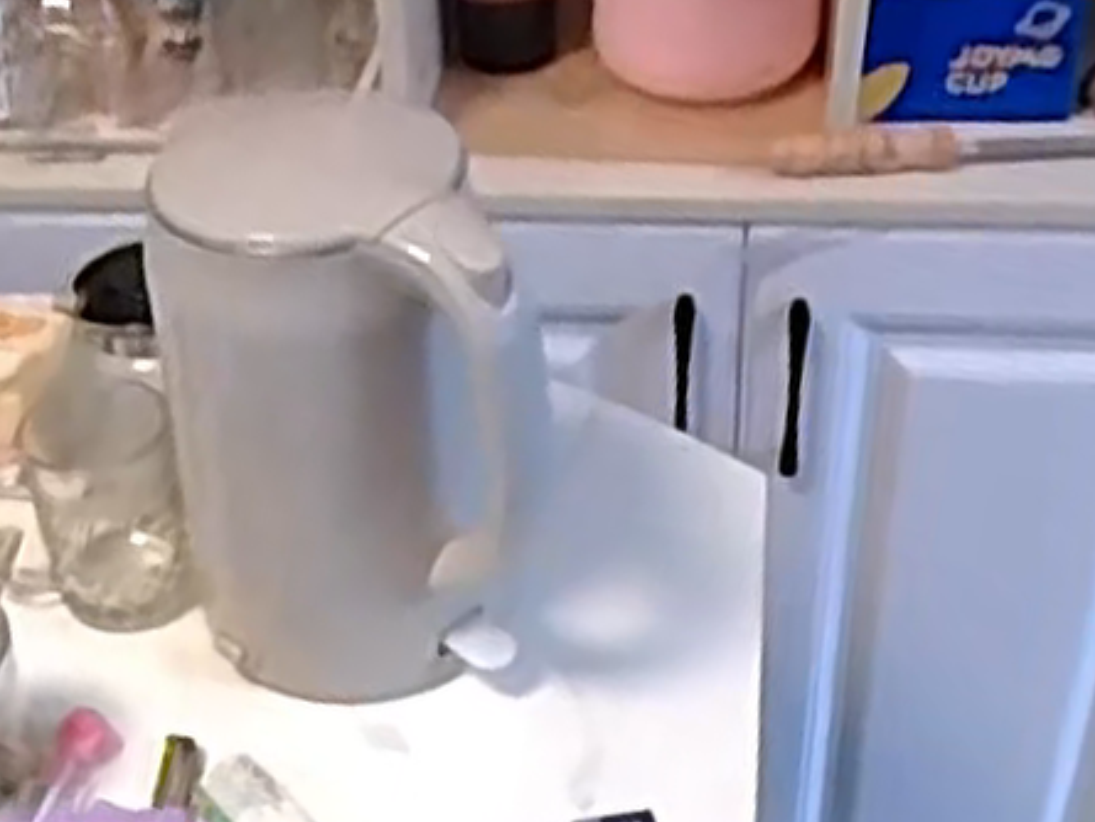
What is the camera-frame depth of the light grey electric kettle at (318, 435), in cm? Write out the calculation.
Edges: (302, 91), (399, 699)
Actual size across the line of sight ≈ 26.8 cm
Size in the image = sqrt((399 - 302)^2 + (699 - 91)^2) = 616 px
Focal length ≈ 1780 px
Depth = focal length * actual size / size in the image = 1780 * 26.8 / 616 = 77.4 cm
